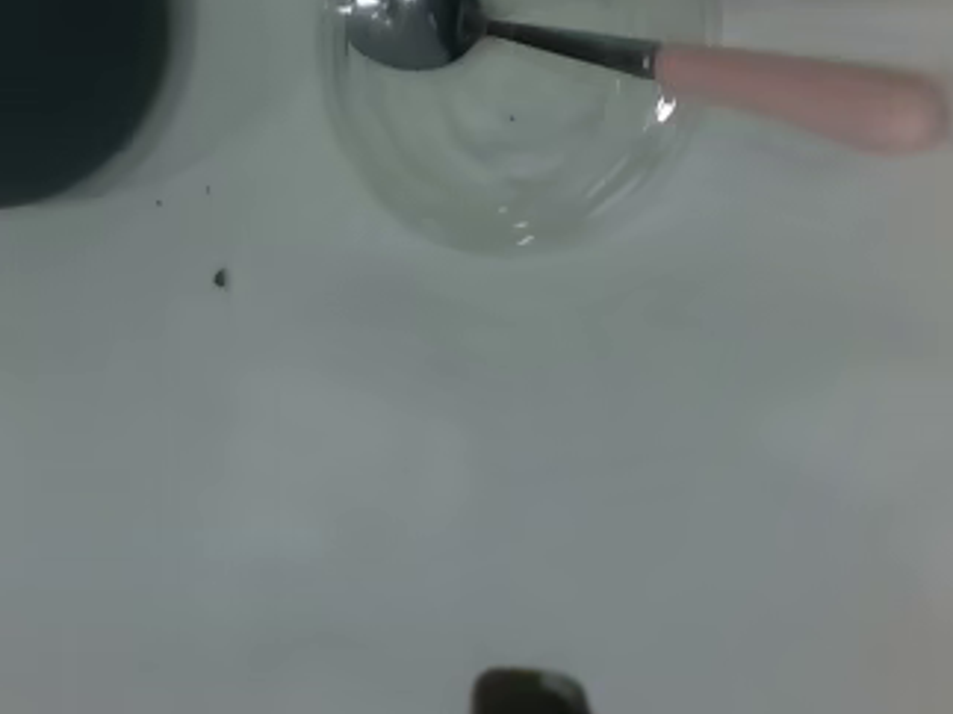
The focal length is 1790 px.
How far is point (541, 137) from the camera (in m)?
0.384
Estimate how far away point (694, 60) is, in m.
0.353
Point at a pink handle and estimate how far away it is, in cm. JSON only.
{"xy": [883, 113], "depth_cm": 32.0}
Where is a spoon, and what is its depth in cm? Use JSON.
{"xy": [417, 13], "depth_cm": 39.9}
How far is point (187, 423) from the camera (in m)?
0.438
